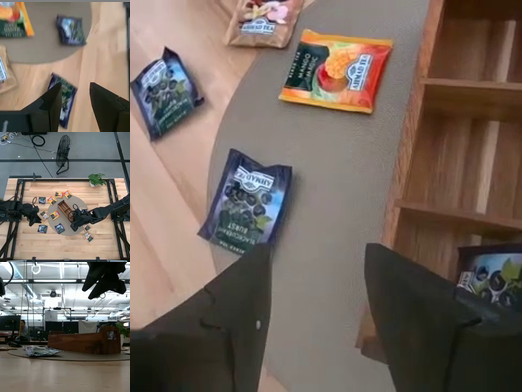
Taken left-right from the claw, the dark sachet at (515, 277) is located 0.096 metres right.
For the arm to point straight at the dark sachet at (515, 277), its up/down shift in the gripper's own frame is 0.037 metres down.
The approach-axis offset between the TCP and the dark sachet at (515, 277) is 0.045 metres.
